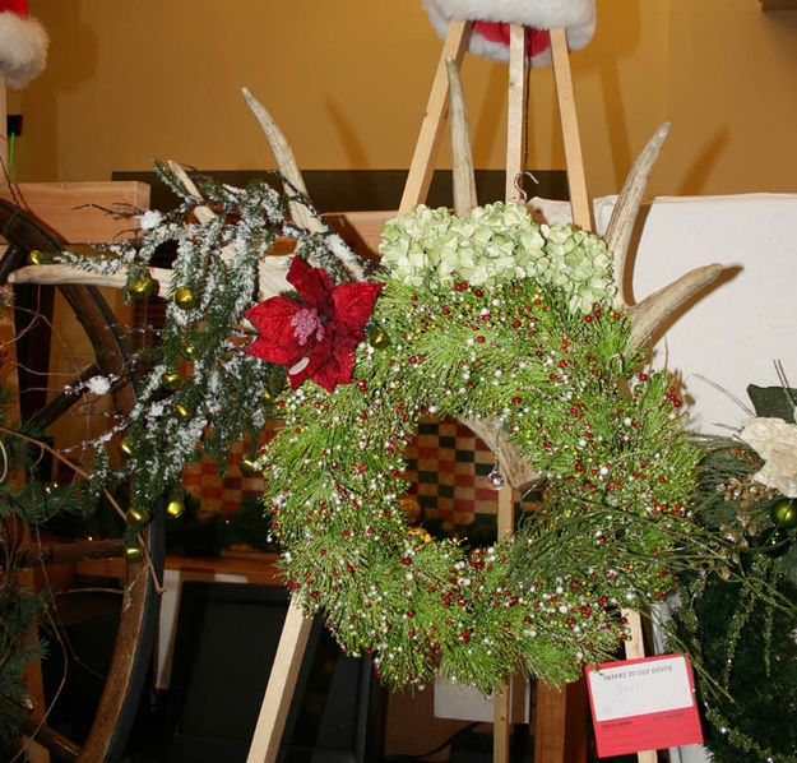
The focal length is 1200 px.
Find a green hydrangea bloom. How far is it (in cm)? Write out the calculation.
Pixel: (496, 253)
Edges: (384, 237), (611, 268)
Apparent size = √((611 − 384)² + (268 − 237)²) = 229 px
Actual size ≈ 28.1 cm
Depth = focal length × actual size ÷ apparent size = 1200 × 28.1 ÷ 229 = 147.2 cm
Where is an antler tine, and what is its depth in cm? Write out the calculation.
Pixel: (631, 206)
Edges: (616, 304), (663, 123)
Apparent size = √((663 − 616)² + (304 − 123)²) = 187 px
Actual size ≈ 25.6 cm
Depth = focal length × actual size ÷ apparent size = 1200 × 25.6 ÷ 187 = 164.3 cm
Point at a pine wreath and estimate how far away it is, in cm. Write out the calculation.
Pixel: (509, 373)
Edges: (425, 208), (517, 667)
Apparent size = √((517 − 425)² + (667 − 208)²) = 468 px
Actual size ≈ 57.1 cm
Depth = focal length × actual size ÷ apparent size = 1200 × 57.1 ÷ 468 = 146.4 cm
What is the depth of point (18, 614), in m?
1.621
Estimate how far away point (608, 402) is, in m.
1.443
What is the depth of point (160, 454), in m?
1.468
